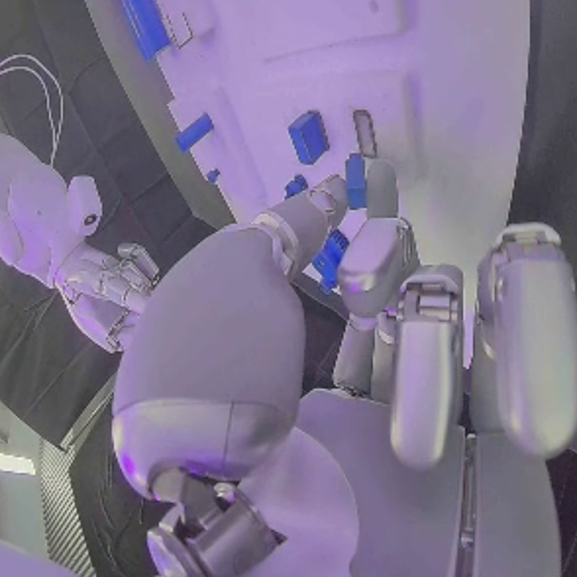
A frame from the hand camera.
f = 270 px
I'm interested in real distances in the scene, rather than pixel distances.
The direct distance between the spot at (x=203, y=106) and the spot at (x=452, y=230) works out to 24.6 cm.
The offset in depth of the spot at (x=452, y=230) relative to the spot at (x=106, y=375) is -96.8 cm.
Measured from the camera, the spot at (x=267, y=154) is 22.6 cm away.
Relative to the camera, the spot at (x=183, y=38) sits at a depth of 16.6 cm.
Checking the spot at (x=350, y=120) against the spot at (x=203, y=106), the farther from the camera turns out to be the spot at (x=203, y=106).
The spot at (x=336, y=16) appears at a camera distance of 9.2 cm.
